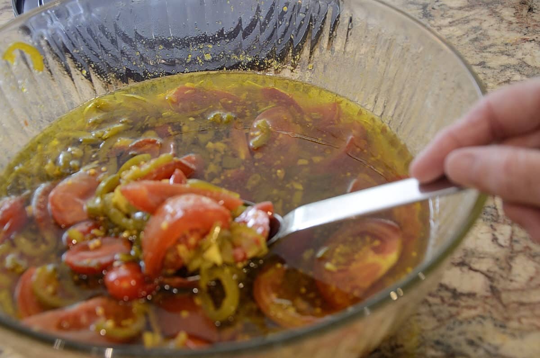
(1) I want to know how far point (22, 115) is from the camera.
[a] 96.6cm [b] 45.0cm
Solution: [b] 45.0cm
(2) Looking at this photo, what's the depth of point (223, 269)?
[a] 18.5cm [b] 10.1cm [c] 33.8cm
Solution: [c] 33.8cm
(3) whats closer to the camera the metal spoon located at (357, 205) or point (10, 187)
[a] the metal spoon located at (357, 205) [b] point (10, 187)
Solution: [a] the metal spoon located at (357, 205)
(4) What is the distance between point (223, 269) and the tomato wedge located at (165, 191), measured point to point?
[a] 7.5cm [b] 5.2cm
Solution: [b] 5.2cm
(5) The metal spoon located at (357, 205) is how far from point (22, 115)?
[a] 24.4cm [b] 37.4cm [c] 57.5cm [d] 15.9cm
Solution: [a] 24.4cm
(6) Determine whether the tomato wedge located at (165, 191) is located at a distance greater than 20cm from the camera.
[a] Yes [b] No
Solution: [a] Yes
